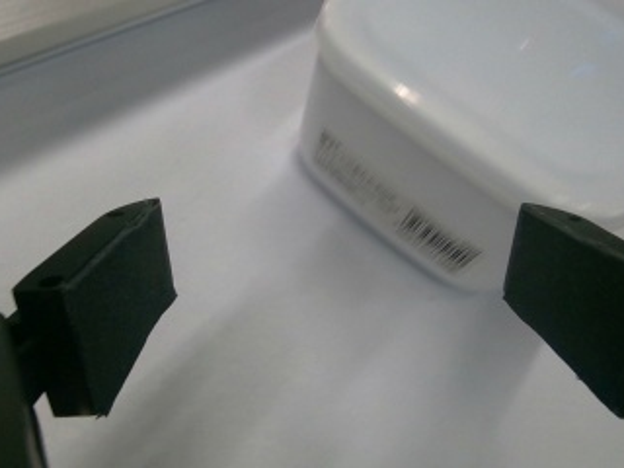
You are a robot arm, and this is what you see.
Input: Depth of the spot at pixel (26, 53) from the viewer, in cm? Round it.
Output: 17 centimetres
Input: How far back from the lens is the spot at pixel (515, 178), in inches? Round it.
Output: 4 inches
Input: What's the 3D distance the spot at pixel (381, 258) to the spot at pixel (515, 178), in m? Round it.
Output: 0.06 metres
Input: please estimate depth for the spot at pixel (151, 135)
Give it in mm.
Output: 170 millimetres
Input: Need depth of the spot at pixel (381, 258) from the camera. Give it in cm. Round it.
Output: 16 centimetres
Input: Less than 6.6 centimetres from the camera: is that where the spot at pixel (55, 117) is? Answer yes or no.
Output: No
